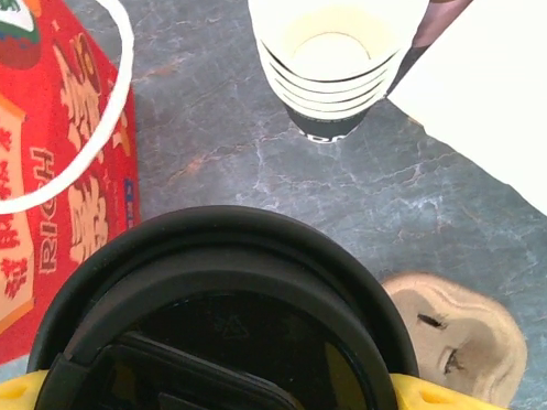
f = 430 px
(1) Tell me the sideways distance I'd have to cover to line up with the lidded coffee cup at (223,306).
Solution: Left: 1 millimetre.
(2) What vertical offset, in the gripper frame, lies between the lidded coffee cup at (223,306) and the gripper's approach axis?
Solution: Up: 26 millimetres.
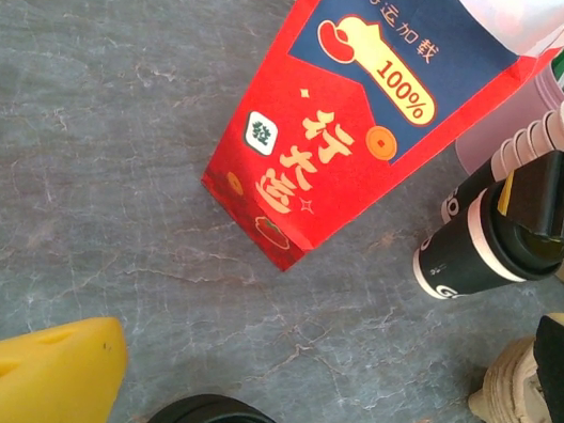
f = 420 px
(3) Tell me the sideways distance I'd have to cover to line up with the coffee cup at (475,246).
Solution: Right: 126 millimetres.
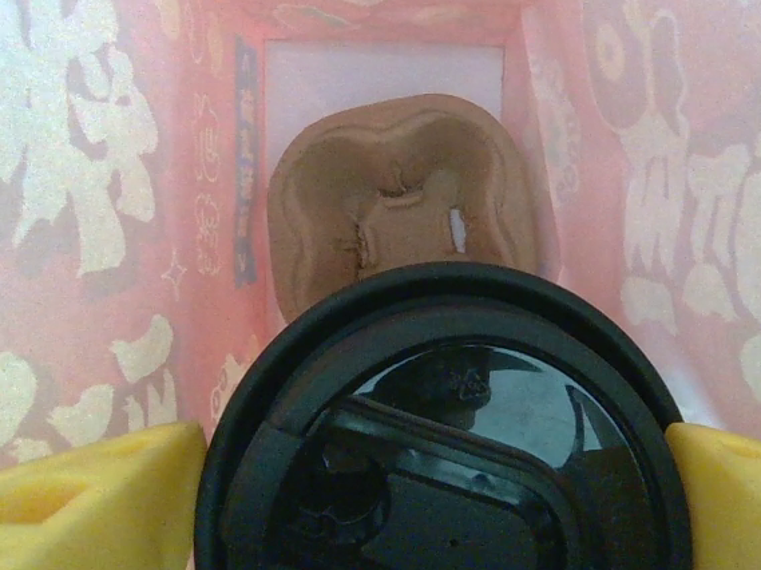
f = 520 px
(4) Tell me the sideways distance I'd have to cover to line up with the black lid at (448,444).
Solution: Right: 2 millimetres.
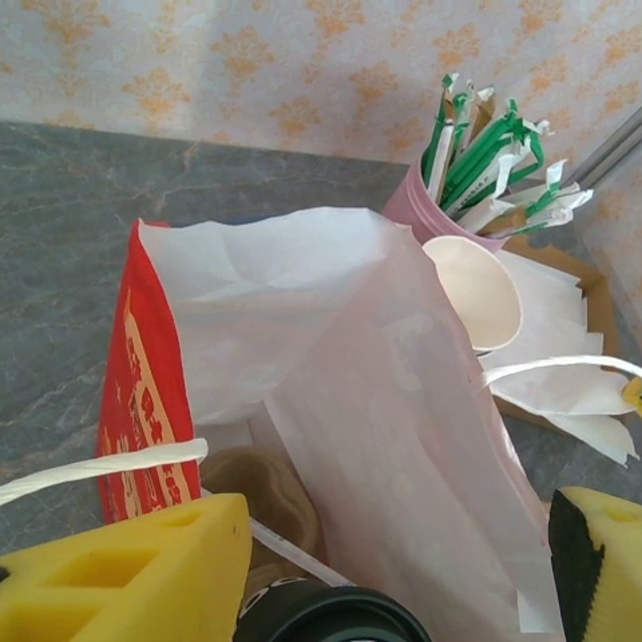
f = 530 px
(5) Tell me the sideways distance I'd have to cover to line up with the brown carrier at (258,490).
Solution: Left: 95 millimetres.
